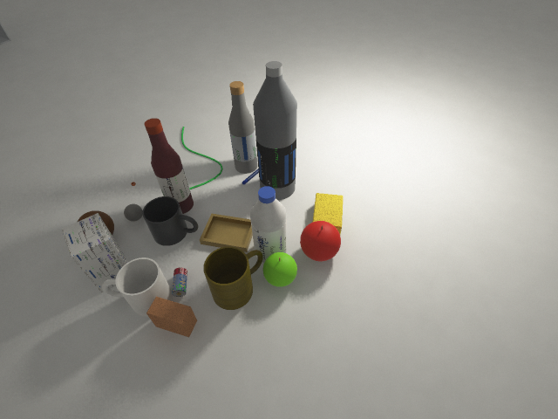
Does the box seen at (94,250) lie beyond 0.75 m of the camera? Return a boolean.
False
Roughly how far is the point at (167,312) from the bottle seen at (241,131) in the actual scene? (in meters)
Roughly 0.427 m.
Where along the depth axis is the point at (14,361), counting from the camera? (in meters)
Roughly 0.579 m.
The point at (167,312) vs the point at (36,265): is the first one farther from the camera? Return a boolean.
False
